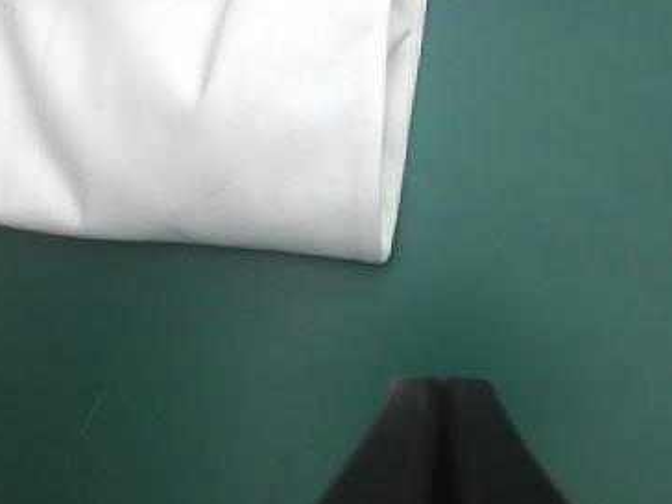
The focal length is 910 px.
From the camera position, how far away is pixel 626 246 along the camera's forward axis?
0.331 m

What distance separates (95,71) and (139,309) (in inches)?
3.49

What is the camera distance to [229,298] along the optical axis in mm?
347

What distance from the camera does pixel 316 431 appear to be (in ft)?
1.110

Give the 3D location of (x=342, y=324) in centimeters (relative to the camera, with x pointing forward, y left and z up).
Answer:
(34.1, -0.3, -2.7)

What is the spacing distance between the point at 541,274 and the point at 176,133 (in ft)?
0.464

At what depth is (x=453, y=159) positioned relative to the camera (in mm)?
343

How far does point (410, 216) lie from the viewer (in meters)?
0.342

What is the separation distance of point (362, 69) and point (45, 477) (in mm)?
185

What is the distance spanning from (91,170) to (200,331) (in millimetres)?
71

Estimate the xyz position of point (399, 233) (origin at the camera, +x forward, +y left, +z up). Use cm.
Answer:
(34.2, -2.4, 0.7)

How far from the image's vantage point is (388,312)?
1.113 feet

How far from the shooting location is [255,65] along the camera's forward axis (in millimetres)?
313

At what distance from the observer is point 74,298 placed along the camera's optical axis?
35.3cm

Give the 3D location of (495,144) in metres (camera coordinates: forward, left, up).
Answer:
(0.341, -0.061, 0.041)

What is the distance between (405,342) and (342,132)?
8.2cm

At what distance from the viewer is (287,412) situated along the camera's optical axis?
34.0 centimetres

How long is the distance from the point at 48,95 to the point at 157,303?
3.47 inches
